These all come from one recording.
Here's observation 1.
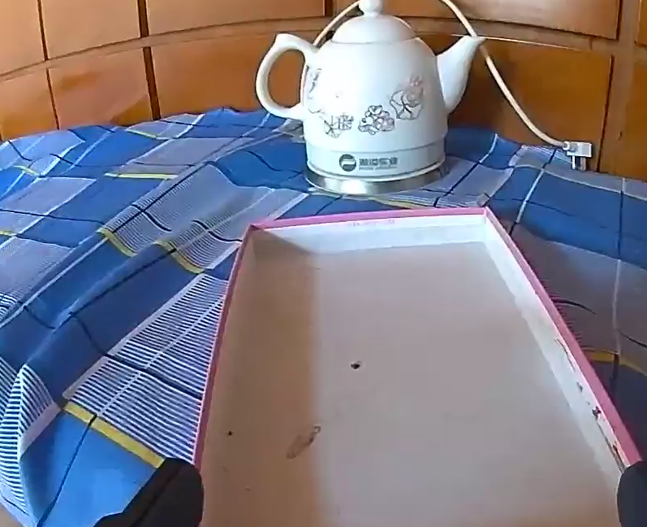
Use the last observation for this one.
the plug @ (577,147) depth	52.1 cm
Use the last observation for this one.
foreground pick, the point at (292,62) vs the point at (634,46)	the point at (634,46)
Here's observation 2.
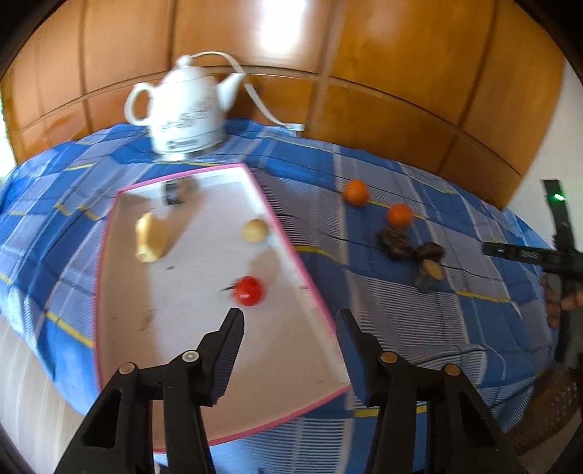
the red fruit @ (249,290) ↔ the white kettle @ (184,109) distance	31.9 cm
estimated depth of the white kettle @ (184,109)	28.2 cm
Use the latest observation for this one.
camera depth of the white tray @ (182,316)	17.4 cm
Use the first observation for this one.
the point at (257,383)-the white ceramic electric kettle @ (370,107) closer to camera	the point at (257,383)
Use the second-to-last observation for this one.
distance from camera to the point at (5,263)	45.9 cm
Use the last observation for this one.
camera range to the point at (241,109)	45.6 cm
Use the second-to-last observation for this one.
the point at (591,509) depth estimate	17.6 cm
